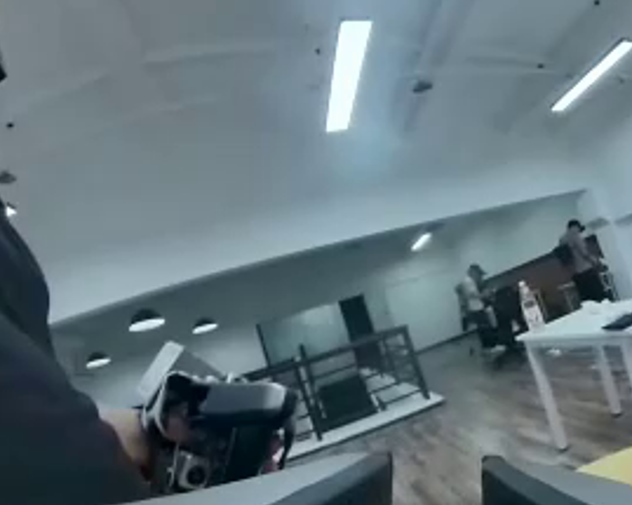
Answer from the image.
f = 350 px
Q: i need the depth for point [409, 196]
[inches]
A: approx. 173.0 in
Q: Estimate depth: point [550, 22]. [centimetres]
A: approx. 289.1 cm
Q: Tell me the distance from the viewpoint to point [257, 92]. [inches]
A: approx. 139.8 in
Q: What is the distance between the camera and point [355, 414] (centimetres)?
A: approx. 428.5 cm
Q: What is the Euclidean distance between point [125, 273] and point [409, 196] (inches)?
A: approx. 134.0 in
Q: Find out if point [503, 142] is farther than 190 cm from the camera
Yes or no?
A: yes
